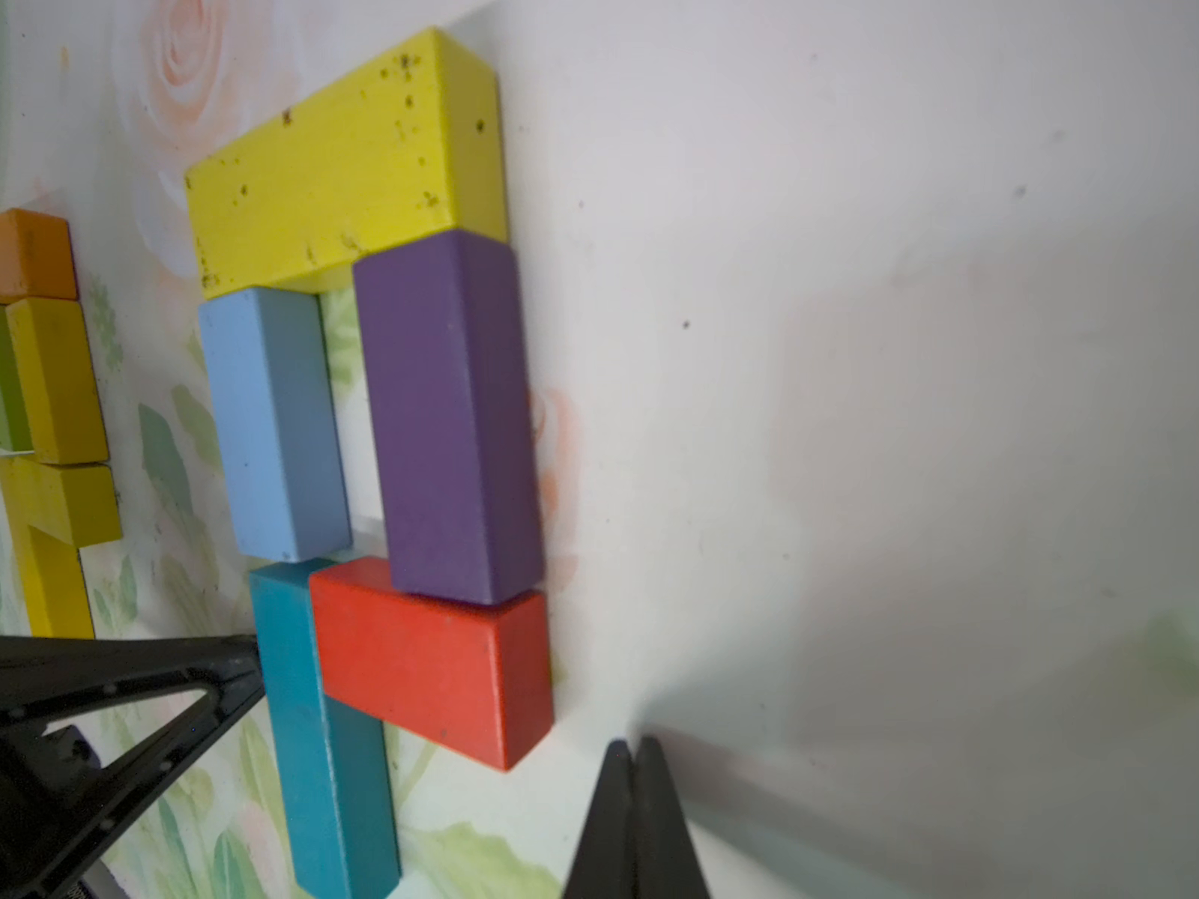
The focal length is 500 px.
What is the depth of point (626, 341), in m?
0.088
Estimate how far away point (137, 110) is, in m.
0.158
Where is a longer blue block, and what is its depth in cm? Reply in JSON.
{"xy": [327, 738], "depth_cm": 13.1}
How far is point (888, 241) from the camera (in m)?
0.067
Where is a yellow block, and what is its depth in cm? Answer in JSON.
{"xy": [47, 323], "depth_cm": 19.4}
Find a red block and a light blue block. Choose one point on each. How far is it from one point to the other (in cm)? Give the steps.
Red block: pixel (442, 666), depth ≈ 10.1 cm
Light blue block: pixel (262, 338), depth ≈ 11.8 cm
Offset across the image ≈ 8.2 cm
Depth offset = 11.8 − 10.1 = 1.7 cm
Distance = √(offset across the image² + depth offset²) = √(8.2² + 1.7²) = 8.4 cm
